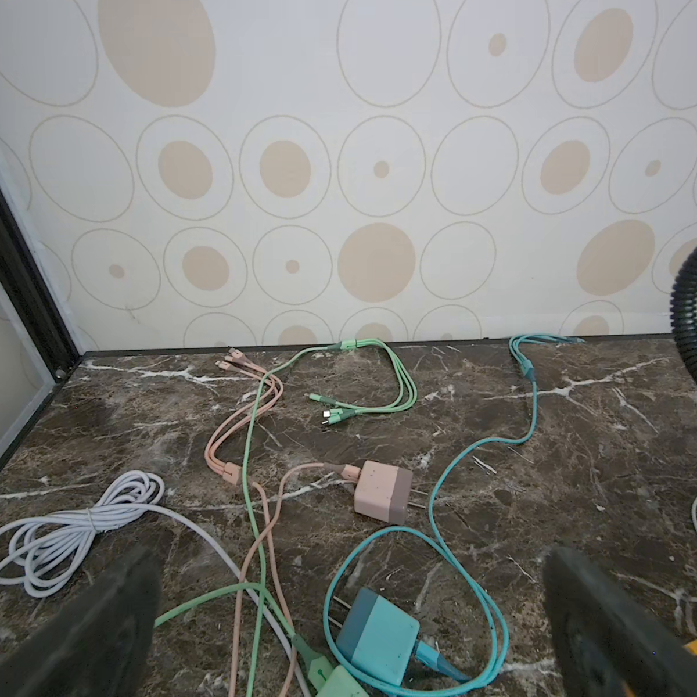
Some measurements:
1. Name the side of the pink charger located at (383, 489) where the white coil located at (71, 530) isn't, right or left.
right
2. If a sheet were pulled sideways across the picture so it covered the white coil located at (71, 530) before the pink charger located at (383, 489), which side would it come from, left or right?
left
